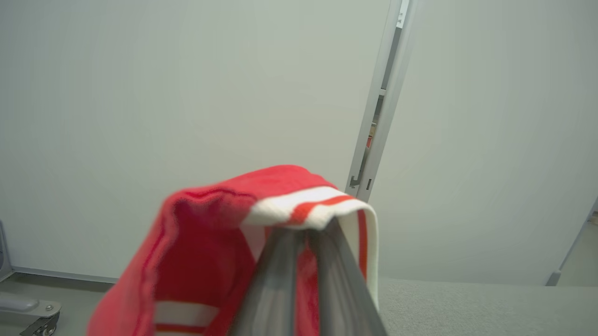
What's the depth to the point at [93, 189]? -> 596 millimeters
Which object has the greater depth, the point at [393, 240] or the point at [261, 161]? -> the point at [393, 240]
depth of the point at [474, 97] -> 656 millimeters
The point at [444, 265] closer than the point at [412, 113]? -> no
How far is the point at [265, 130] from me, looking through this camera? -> 614 millimeters
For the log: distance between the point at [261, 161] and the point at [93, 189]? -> 455 millimeters
